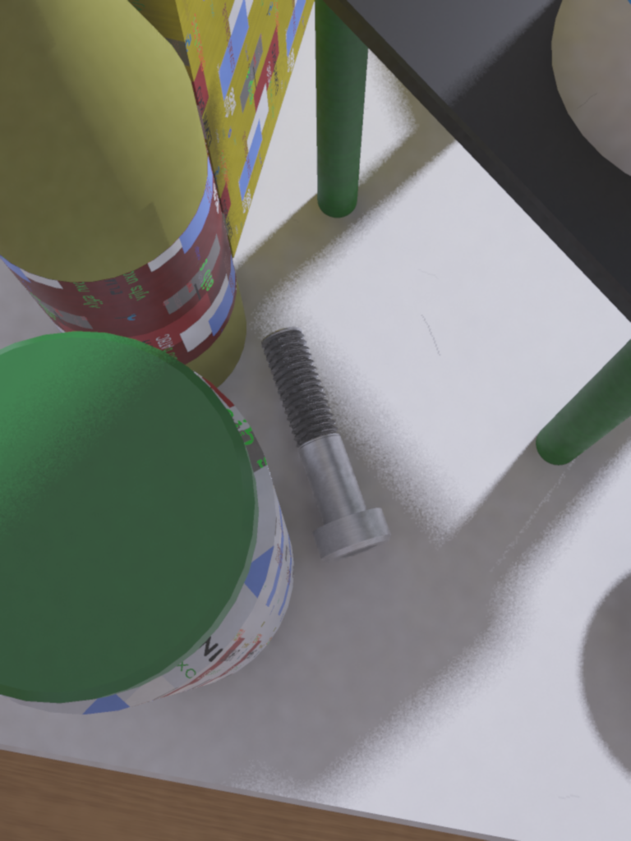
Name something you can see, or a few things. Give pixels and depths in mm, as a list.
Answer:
- jar (129, 527): 170 mm

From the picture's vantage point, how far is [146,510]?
170mm

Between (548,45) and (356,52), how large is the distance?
0.057 metres

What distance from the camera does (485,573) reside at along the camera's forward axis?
12.23 inches

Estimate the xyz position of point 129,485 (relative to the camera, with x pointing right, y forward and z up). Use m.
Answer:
(-0.035, 0.172, -0.012)

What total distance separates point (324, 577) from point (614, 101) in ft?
0.592

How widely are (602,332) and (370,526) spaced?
118 millimetres

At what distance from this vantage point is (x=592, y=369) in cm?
32.9

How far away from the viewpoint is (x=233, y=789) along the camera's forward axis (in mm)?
295

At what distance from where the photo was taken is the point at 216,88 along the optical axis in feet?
0.844

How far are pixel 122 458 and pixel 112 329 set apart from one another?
0.083m

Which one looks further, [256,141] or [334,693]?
[256,141]

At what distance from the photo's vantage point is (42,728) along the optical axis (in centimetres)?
29.9

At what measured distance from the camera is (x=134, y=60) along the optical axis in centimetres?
17.7

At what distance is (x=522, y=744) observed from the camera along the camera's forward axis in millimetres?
297

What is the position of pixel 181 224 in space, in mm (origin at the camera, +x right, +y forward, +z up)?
(-32, 214, 47)

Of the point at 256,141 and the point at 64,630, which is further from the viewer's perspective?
the point at 256,141

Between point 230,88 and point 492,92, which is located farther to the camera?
point 230,88
